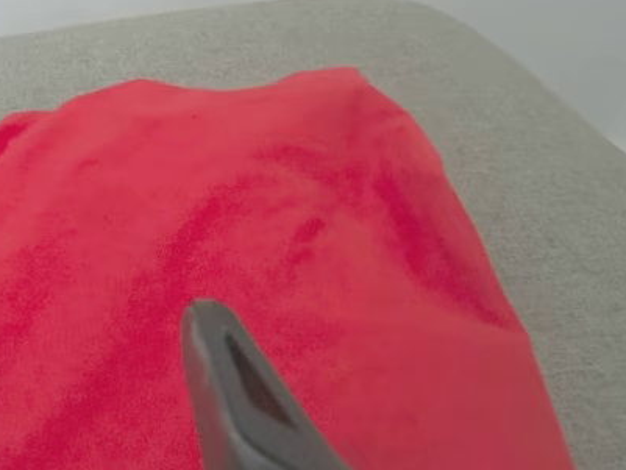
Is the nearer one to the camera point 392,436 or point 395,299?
point 392,436

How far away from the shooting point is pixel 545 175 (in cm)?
33.7

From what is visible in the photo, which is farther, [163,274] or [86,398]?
[163,274]

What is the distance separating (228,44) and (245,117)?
0.168m

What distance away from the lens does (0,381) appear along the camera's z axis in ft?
0.596

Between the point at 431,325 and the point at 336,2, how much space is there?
0.301 m

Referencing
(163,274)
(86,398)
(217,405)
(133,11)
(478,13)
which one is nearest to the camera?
(217,405)

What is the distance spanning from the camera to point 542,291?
0.928 feet

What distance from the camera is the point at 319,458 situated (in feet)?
0.285

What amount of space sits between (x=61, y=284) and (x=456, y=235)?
111 millimetres

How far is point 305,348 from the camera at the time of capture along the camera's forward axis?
20.3cm

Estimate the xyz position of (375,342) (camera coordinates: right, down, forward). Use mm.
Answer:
(14, 27, 208)

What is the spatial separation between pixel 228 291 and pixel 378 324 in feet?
0.125

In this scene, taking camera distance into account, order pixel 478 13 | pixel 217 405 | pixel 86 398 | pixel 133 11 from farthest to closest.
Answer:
1. pixel 478 13
2. pixel 133 11
3. pixel 86 398
4. pixel 217 405

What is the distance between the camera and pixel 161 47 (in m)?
0.398

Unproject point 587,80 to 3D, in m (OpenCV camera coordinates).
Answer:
(0.229, -0.135, 0.782)

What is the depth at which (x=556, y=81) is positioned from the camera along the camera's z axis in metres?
0.772

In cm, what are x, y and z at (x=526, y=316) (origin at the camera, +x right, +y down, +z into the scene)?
(6.3, 2.5, 27.3)

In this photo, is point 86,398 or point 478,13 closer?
point 86,398

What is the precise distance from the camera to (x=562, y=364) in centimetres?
25.9

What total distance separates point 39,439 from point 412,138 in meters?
0.149

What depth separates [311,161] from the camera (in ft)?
0.805
